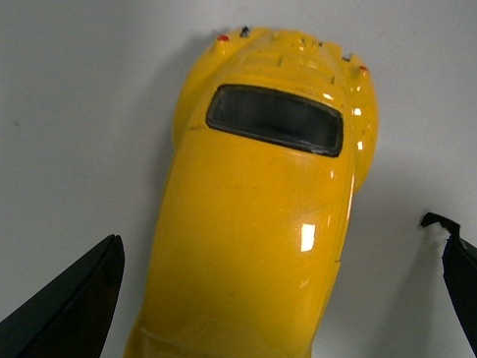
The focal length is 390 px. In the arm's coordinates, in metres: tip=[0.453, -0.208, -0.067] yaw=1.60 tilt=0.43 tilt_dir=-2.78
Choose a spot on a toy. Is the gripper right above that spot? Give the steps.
Toy: pixel (265, 218)
Spot straight below the gripper: (274, 237)
Error right in the picture: about -0.002 m
Error up in the picture: about 0.013 m
Picture right, in the arm's axes = (cos(yaw), sin(yaw)) = (cos(1.60), sin(1.60)) = (-0.029, 1.000)
Picture up, in the arm's axes = (-sin(yaw), cos(yaw)) = (-1.000, -0.029)
Move = error right * picture right + error up * picture up = -0.002 * (-0.029, 1.000) + 0.013 * (-1.000, -0.029) = (-0.013, -0.002) m
New position = tip + move = (0.453, -0.208) + (-0.013, -0.002) = (0.440, -0.210) m
Length of the move = sqrt((-0.013)^2 + (-0.002)^2) = 0.013 m
Lined up (within 0.02 m)? 0.013 < 0.02, so yes
